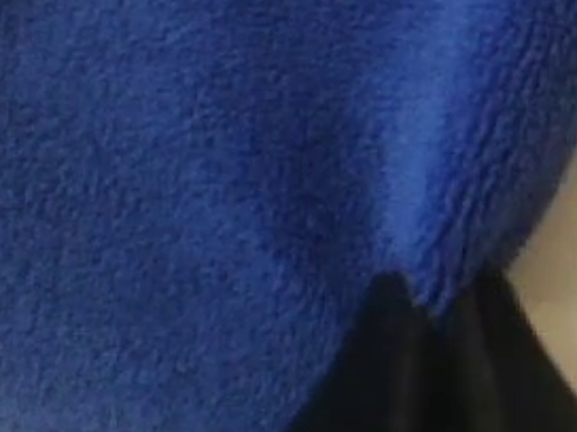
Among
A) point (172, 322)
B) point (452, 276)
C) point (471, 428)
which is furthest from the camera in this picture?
point (172, 322)

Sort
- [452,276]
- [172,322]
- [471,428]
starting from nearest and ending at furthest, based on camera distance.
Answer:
[471,428], [452,276], [172,322]

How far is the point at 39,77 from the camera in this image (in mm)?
132

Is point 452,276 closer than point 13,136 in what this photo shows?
Yes

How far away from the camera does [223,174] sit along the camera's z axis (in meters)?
0.129

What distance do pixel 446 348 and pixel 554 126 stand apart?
30mm

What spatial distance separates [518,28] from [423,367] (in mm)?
40

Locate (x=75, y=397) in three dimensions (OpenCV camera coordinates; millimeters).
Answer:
(-26, 22, 138)

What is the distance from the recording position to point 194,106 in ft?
0.422

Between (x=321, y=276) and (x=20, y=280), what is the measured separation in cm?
3.8

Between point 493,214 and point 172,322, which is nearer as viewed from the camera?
point 493,214

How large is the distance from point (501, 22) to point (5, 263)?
0.068 m

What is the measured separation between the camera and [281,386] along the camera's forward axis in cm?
13.1

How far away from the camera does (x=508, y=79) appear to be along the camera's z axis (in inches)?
4.43

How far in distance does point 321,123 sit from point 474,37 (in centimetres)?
2.2

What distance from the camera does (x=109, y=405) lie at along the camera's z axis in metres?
0.137

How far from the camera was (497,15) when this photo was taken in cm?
11.3

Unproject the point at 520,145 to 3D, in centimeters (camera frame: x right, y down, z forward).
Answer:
(2.5, -0.8, 11.3)

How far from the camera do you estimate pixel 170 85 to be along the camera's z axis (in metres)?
0.129

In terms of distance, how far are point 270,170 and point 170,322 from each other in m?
0.023

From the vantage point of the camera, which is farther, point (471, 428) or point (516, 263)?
point (516, 263)

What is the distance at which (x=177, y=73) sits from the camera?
0.421 ft

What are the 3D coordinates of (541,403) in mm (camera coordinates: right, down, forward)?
(21, 16, 88)
